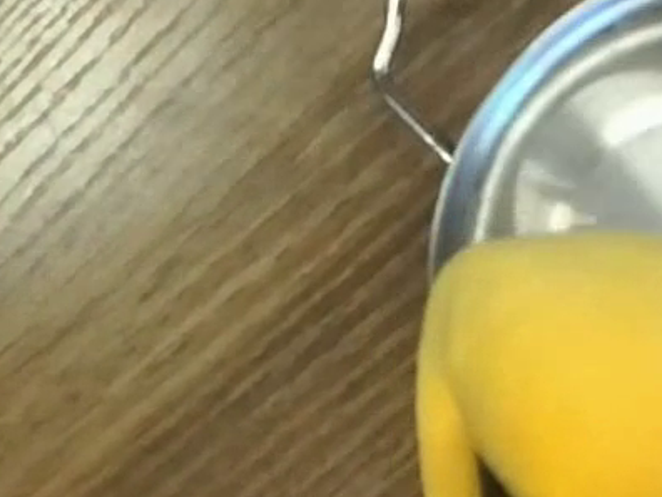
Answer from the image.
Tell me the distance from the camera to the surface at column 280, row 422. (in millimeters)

The surface at column 280, row 422 sits about 240 mm away.

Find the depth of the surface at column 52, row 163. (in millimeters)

Around 238 mm.

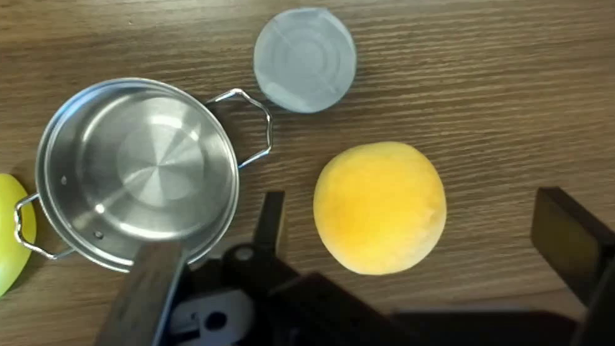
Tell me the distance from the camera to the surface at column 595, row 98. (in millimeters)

The surface at column 595, row 98 sits about 251 mm away.

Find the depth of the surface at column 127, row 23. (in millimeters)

Around 249 mm.

